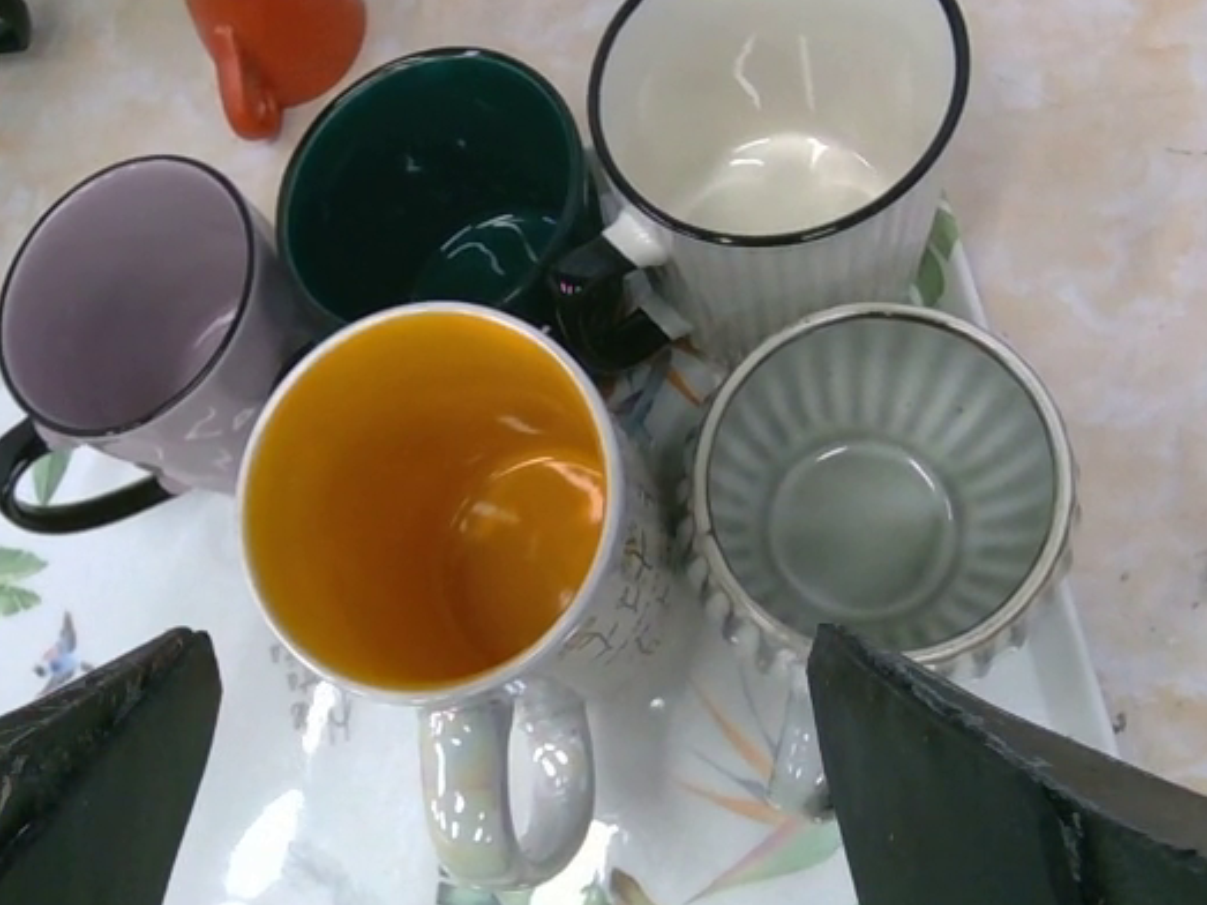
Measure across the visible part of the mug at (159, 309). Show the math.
True size ≈ 12.6 cm
Edges: (31, 530), (232, 185)
Apparent size = √((232 - 31)² + (530 - 185)²) = 399 px
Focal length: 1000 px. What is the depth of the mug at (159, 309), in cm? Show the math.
Depth = focal length × true size / apparent size = 1000 × 12.6 / 399 = 31.6 cm
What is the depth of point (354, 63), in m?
0.397
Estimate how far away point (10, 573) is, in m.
0.388
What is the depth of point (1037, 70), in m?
0.322
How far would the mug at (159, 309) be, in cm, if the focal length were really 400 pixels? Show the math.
Depth = focal length × true size / apparent size = 400 × 12.6 / 399 = 12.6 cm
